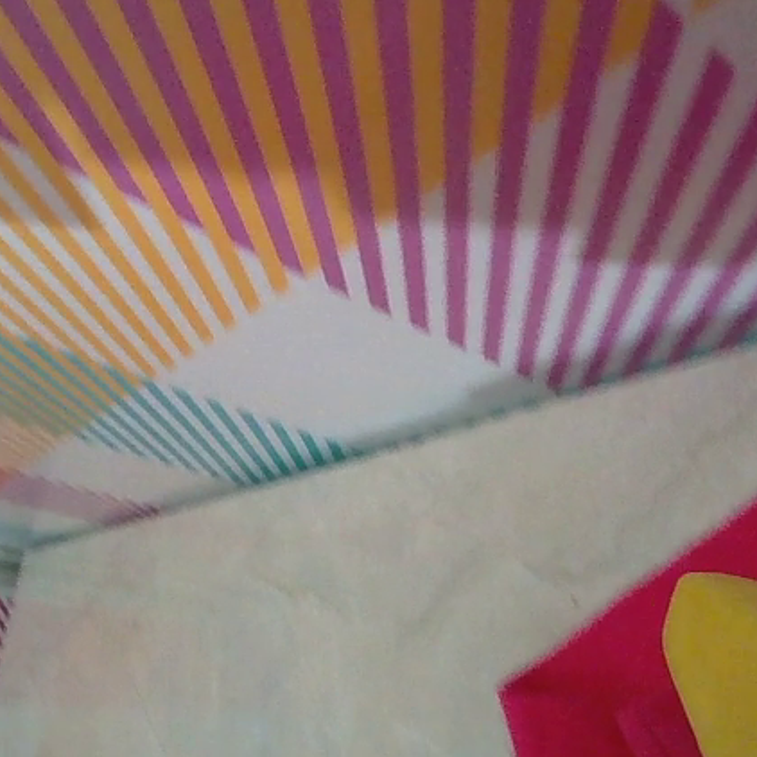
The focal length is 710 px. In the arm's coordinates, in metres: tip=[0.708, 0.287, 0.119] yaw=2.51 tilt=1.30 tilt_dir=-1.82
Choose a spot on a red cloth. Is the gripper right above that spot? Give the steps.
Red cloth: at (594, 711)
Where the gripper would land: (691, 696)
Error right in the picture: about -0.018 m
Error up in the picture: about -0.001 m
Picture right, in the arm's axes = (cos(yaw), sin(yaw)) = (cos(2.51), sin(2.51)) = (-0.807, 0.590)
Picture up, in the arm's axes = (-sin(yaw), cos(yaw)) = (-0.590, -0.807)
Move = error right * picture right + error up * picture up = -0.018 * (-0.807, 0.590) + (-0.001) * (-0.590, -0.807) = (0.015, -0.010) m
Goal = tip + move = (0.708, 0.287) + (0.015, -0.010) = (0.723, 0.277) m
Length of the move = sqrt(0.015^2 + (-0.010)^2) = 0.018 m
Lined up (within 0.02 m)? 0.018 < 0.02, so yes
